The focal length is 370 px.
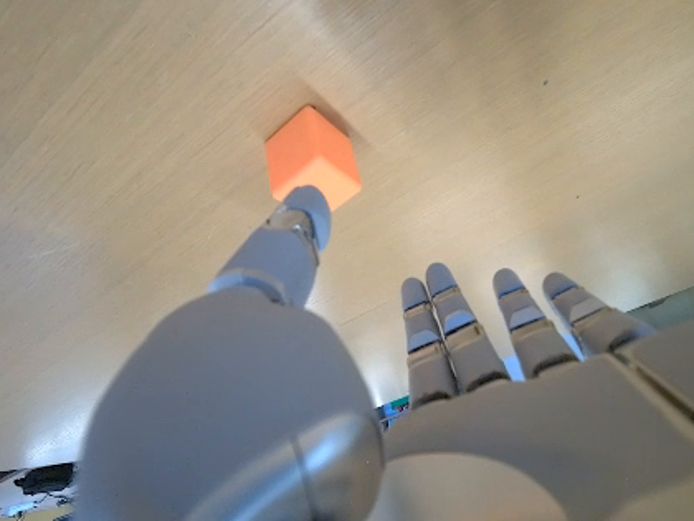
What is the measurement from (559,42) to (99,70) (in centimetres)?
25.6

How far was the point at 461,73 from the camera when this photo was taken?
0.761 feet

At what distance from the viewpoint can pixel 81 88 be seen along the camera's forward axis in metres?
0.208

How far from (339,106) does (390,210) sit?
0.396ft

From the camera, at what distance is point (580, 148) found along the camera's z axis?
1.021 ft

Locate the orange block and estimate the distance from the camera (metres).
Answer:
[309, 156], 0.216 metres

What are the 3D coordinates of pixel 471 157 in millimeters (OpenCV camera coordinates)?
(105, -78, 298)

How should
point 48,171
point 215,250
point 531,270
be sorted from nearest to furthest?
1. point 48,171
2. point 215,250
3. point 531,270

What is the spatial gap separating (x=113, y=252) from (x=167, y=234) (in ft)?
0.155

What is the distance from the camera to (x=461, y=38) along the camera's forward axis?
21.2 cm

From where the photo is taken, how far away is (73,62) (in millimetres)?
198

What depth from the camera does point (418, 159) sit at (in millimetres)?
290

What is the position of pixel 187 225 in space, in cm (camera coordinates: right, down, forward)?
(-12.2, -2.4, 31.0)

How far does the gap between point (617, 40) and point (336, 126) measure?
0.190m

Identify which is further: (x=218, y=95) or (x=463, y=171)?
(x=463, y=171)

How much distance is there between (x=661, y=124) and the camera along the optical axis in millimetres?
302

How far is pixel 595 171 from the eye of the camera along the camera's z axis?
1.125ft
